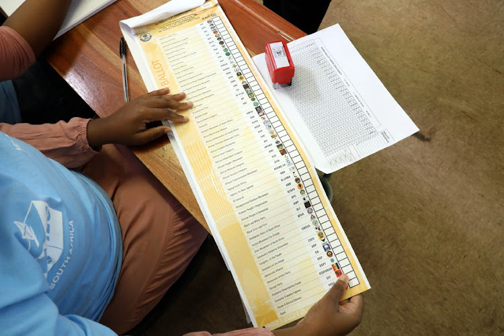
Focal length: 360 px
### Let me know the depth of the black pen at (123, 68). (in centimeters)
67 cm.

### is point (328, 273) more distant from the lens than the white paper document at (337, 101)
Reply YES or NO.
NO.

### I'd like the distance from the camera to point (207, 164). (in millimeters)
600 mm.

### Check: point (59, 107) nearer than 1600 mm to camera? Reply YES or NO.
YES.

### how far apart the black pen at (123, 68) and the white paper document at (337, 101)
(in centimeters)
40 cm.

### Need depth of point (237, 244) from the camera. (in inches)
22 in.

